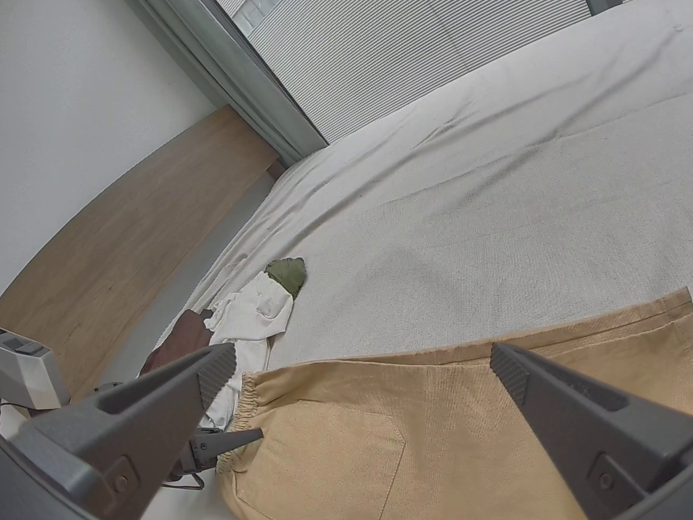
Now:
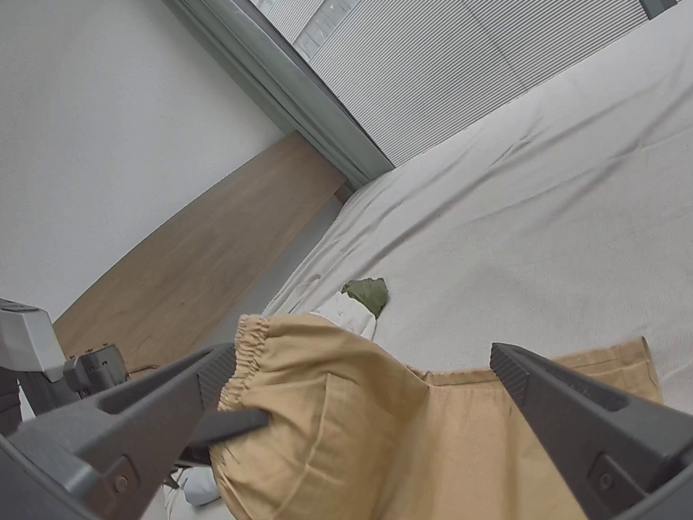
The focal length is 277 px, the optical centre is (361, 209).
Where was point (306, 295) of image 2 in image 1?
[232, 275]
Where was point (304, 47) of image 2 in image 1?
[247, 17]
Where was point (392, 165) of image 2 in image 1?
[325, 142]
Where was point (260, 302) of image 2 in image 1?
[188, 284]
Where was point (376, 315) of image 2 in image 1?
[293, 296]
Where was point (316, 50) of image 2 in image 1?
[259, 22]
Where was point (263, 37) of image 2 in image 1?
[198, 5]
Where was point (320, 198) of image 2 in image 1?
[251, 175]
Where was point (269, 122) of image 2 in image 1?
[201, 96]
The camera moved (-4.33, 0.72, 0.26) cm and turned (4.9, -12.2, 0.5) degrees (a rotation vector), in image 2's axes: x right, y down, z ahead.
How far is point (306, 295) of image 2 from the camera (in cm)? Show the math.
Match in image 1: (232, 275)
Lens distortion: too large to triangulate
Estimated depth ~ 78.2 cm
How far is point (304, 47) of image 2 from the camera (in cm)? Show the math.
Match in image 1: (247, 17)
Lens distortion: too large to triangulate
Estimated depth ~ 127.8 cm
